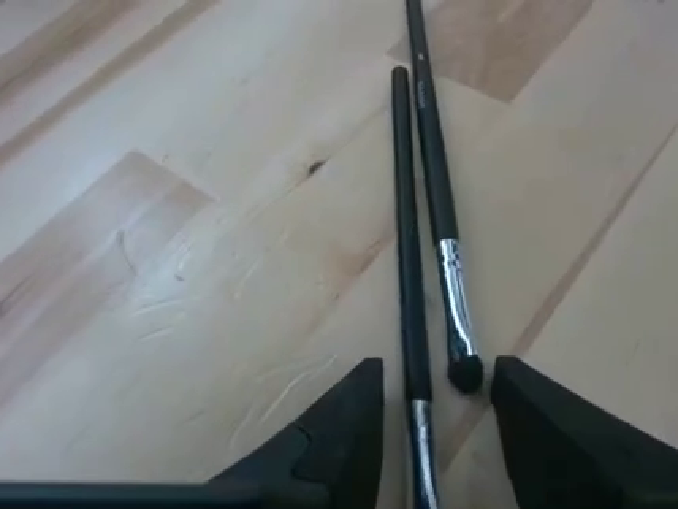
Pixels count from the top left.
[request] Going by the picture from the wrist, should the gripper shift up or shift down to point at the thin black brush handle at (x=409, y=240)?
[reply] Up.
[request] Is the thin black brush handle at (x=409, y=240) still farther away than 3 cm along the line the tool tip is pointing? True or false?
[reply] False.
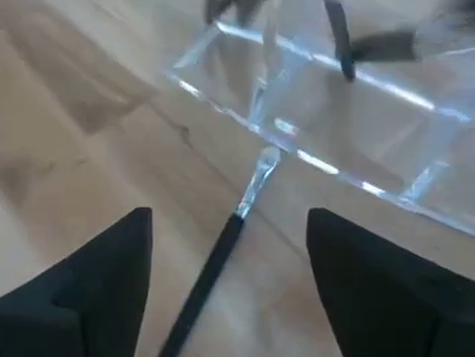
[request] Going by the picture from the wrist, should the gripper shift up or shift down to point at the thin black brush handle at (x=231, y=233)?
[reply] Down.
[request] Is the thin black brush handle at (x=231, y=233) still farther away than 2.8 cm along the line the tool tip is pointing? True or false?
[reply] True.
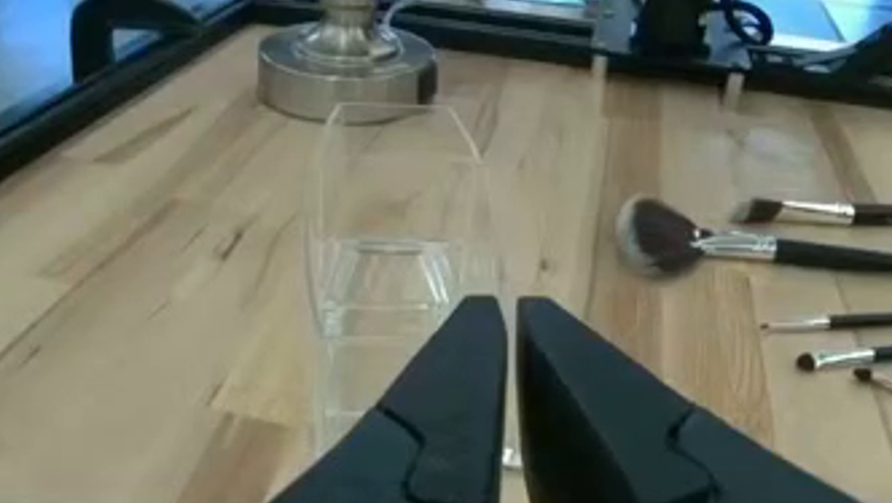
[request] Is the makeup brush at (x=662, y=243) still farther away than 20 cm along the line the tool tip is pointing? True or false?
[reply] True.
